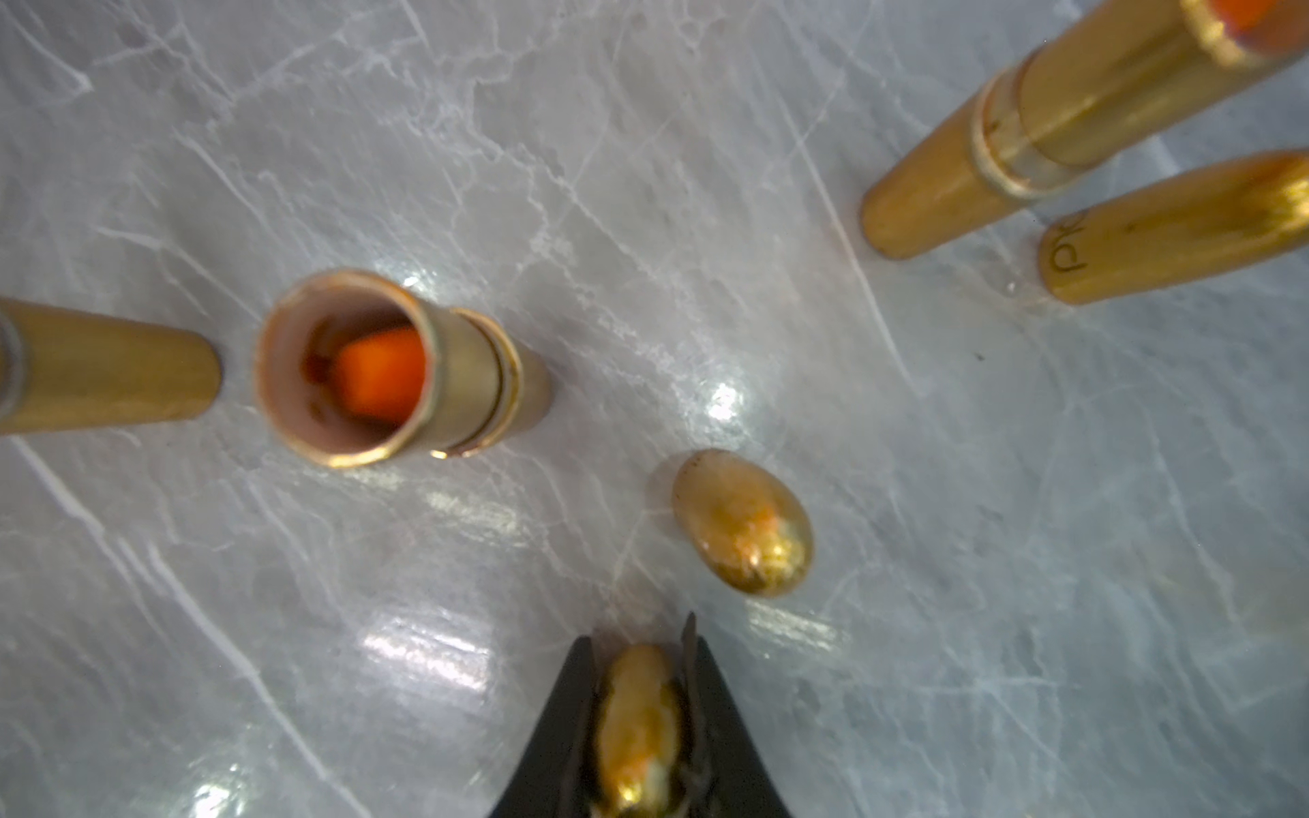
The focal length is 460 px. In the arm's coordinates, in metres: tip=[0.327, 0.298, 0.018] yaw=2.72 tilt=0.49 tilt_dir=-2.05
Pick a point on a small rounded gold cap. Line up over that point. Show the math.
Small rounded gold cap: at (637, 718)
Going straight down, the gripper lands at: (643, 661)
Offset right in the image ≈ -0.001 m
Offset up in the image ≈ 0.000 m
Image right, in the arm's axes = (cos(yaw), sin(yaw)) = (cos(2.72), sin(2.72)) = (-0.912, 0.409)
Image up, in the arm's axes = (-sin(yaw), cos(yaw)) = (-0.409, -0.912)
Move = offset right * image right + offset up * image up = -0.001 * (-0.912, 0.409) + 0.000 * (-0.409, -0.912) = (0.001, 0.000) m
Goal = tip + move = (0.327, 0.298) + (0.001, 0.000) = (0.328, 0.298) m
Length of the move = sqrt(0.001^2 + 0.000^2) = 0.001 m
Lined up before the move (within 0.02 m)? 0.001 < 0.02, so yes
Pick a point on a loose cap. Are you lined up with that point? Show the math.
Loose cap: at (741, 524)
Going straight down, the gripper lands at: (643, 661)
Offset right in the image ≈ 0.013 m
Offset up in the image ≈ 0.033 m
Image right, in the arm's axes = (cos(yaw), sin(yaw)) = (cos(2.72), sin(2.72)) = (-0.912, 0.409)
Image up, in the arm's axes = (-sin(yaw), cos(yaw)) = (-0.409, -0.912)
Move = offset right * image right + offset up * image up = 0.013 * (-0.912, 0.409) + 0.033 * (-0.409, -0.912) = (-0.025, -0.025) m
Goal = tip + move = (0.327, 0.298) + (-0.025, -0.025) = (0.302, 0.273) m
Length of the move = sqrt((-0.025)^2 + (-0.025)^2) = 0.035 m
Lined up (within 0.02 m)? 0.035 >= 0.02, so no
